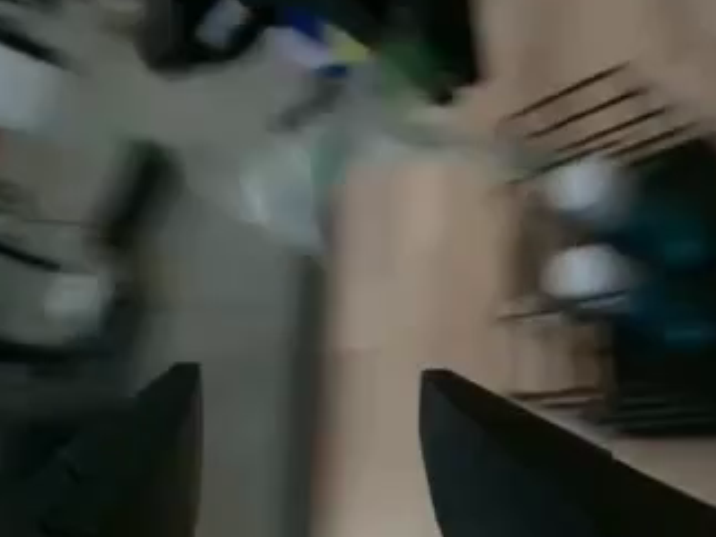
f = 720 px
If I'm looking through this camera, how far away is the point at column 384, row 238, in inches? Close to 25.9 in.
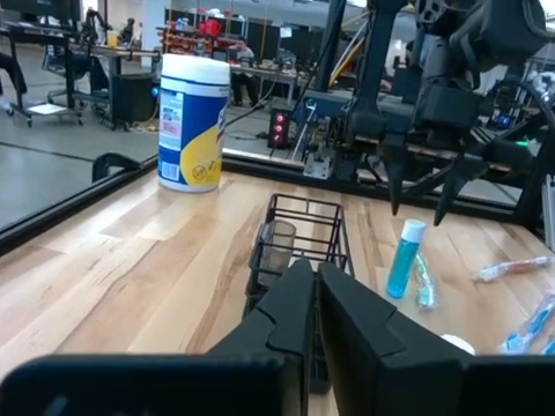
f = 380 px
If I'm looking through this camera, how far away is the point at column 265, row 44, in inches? Close to 154.9 in.
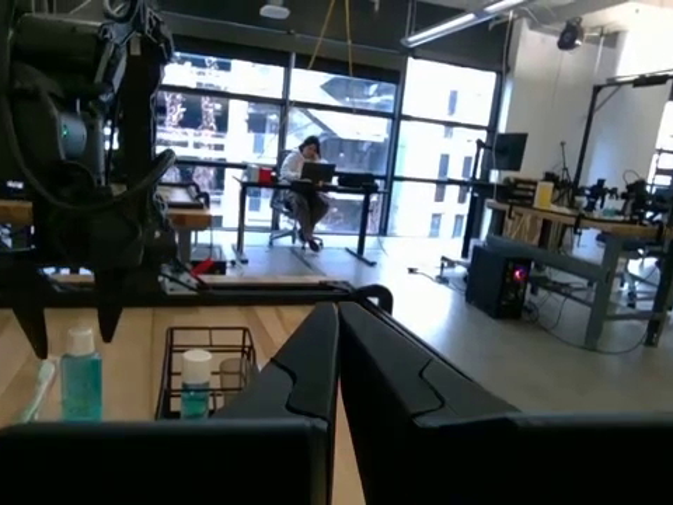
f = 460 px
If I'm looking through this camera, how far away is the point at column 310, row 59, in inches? Close to 172.5 in.
